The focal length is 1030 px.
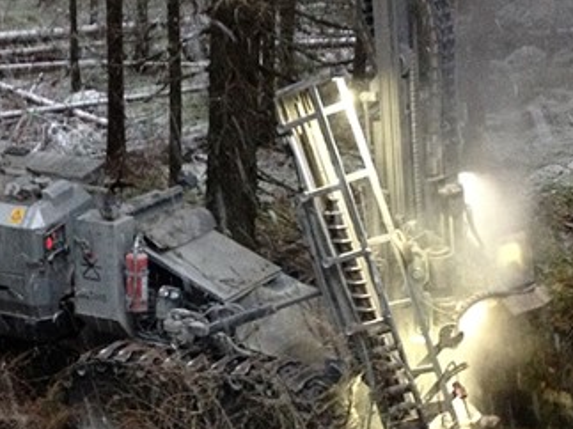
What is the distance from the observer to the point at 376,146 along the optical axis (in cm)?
771

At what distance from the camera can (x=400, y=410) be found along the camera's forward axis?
24.2ft

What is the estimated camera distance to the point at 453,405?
753cm

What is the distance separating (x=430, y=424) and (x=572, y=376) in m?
2.28

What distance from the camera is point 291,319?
27.5ft

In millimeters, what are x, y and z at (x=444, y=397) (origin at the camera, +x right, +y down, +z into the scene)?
(1139, 1329, 7505)

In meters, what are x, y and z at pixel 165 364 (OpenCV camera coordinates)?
(-0.89, 1.10, 7.53)

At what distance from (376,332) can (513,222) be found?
3.25m

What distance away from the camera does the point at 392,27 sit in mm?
7165

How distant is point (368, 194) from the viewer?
7679 millimetres

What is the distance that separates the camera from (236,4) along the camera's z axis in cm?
1070

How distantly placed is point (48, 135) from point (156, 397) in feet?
37.8

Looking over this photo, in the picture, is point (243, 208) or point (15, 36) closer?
point (243, 208)

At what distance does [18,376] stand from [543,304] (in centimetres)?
437

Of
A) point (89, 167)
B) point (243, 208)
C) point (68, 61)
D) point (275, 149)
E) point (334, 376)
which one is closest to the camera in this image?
point (334, 376)

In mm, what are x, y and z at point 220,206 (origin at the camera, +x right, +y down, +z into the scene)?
(-721, -86, 11336)

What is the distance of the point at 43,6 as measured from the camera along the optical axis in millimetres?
27124

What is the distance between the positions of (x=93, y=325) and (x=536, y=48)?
18.3 metres

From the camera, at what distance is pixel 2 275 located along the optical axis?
845cm

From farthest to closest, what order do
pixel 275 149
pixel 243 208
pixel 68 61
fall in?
pixel 68 61 → pixel 275 149 → pixel 243 208

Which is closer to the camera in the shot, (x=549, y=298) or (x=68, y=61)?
(x=549, y=298)

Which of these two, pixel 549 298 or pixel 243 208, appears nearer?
pixel 549 298

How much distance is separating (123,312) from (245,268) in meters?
1.10
